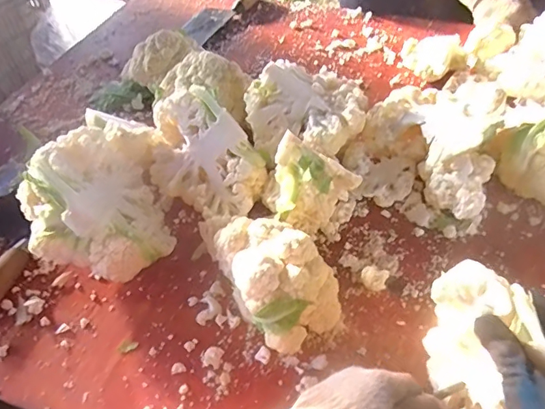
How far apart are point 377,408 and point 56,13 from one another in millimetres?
1412

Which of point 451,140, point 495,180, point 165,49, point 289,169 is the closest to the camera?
point 289,169

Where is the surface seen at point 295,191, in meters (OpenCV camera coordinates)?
(0.025, -0.014, 0.498)

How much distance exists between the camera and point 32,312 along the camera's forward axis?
1.614 ft

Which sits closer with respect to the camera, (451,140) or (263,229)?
(263,229)

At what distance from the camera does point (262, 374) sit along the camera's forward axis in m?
0.442

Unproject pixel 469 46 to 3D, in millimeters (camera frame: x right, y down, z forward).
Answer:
(331, -266, 774)

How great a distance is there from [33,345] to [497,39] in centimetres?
79.3

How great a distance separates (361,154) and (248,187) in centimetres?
15.9

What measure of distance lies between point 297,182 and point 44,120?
1.552 feet

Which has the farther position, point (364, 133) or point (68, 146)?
point (364, 133)

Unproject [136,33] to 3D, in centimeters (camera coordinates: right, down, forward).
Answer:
(-27.1, -34.0, 91.4)

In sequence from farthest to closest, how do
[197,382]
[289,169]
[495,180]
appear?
[495,180]
[289,169]
[197,382]

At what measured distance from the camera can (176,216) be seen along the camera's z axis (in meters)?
0.577

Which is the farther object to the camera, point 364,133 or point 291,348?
point 364,133

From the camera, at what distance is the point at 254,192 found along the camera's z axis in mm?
541

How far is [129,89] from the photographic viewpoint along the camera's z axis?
0.732 meters

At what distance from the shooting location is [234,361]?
450mm

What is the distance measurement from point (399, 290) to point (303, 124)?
23.5 cm

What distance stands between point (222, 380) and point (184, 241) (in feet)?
0.581

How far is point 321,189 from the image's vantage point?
0.491 m

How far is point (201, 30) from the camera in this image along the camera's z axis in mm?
878

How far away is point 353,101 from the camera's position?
1.933 ft
